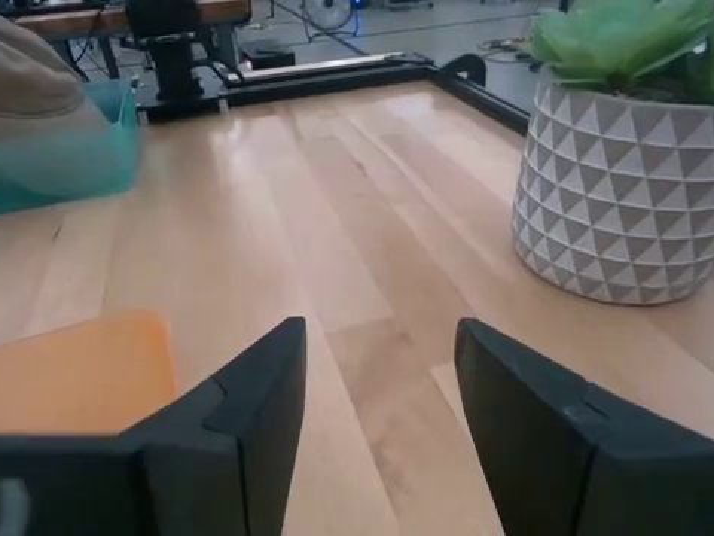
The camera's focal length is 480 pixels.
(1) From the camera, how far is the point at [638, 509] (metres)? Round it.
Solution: 0.05 m
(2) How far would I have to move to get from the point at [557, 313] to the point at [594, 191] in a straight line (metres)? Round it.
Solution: 0.08 m
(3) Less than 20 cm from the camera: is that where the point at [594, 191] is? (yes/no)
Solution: No
